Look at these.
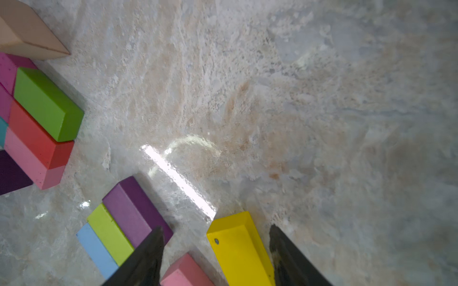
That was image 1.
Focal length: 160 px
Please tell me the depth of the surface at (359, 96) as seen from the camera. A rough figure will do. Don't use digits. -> Eight centimetres
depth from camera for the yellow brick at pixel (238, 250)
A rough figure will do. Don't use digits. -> Eleven centimetres
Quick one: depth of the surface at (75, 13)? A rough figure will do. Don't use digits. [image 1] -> Twelve centimetres
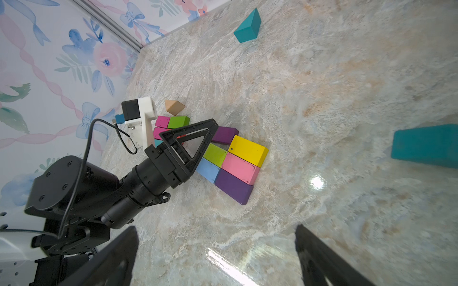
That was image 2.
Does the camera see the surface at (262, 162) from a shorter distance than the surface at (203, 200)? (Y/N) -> Y
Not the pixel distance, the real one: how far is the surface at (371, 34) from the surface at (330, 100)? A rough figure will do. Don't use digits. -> Ten centimetres
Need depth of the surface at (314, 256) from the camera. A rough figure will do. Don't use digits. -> Eight centimetres
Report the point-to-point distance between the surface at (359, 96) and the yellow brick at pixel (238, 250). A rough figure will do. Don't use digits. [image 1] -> Eleven centimetres
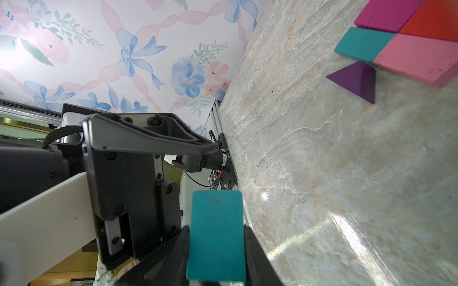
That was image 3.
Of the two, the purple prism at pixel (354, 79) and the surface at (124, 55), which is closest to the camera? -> The purple prism at pixel (354, 79)
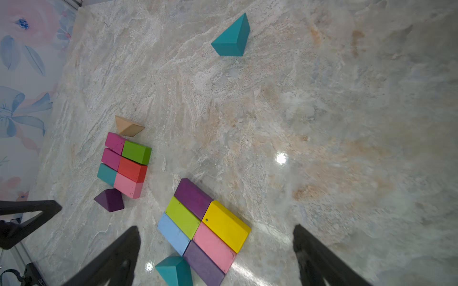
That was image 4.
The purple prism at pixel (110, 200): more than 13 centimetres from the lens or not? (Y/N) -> Y
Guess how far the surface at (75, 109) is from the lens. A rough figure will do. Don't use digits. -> Forty-four centimetres
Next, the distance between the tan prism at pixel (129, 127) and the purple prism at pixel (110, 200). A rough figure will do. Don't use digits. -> Thirteen centimetres
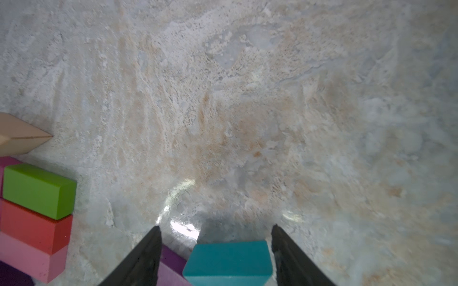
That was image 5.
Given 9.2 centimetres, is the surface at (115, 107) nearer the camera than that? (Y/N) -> N
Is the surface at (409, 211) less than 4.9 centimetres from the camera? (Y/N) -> N
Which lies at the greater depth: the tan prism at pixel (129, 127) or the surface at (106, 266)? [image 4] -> The tan prism at pixel (129, 127)
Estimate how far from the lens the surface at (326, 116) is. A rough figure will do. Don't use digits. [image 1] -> Nine centimetres
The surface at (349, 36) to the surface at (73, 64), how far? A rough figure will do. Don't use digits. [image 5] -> Twenty-two centimetres
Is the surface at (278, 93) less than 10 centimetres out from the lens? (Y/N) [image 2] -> N
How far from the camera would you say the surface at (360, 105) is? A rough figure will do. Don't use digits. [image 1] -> Eight centimetres
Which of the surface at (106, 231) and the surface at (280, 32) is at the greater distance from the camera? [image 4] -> The surface at (106, 231)
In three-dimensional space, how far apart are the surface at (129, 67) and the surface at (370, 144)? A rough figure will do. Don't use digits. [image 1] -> Sixteen centimetres
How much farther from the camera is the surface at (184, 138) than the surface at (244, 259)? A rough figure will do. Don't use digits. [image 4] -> Six centimetres
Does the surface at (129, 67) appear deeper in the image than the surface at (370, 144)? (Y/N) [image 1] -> Y
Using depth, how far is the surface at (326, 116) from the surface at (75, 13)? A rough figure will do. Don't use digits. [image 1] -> Nineteen centimetres
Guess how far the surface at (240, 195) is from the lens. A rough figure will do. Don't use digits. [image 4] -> Twenty-two centimetres
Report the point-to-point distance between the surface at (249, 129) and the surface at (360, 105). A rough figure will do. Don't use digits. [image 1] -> Six centimetres
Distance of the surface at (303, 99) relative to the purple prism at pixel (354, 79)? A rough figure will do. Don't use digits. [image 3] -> Ten centimetres
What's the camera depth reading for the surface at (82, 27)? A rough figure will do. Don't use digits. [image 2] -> Sixty-three centimetres
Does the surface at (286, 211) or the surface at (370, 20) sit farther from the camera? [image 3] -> The surface at (286, 211)
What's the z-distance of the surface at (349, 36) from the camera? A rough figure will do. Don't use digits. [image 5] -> Eleven centimetres
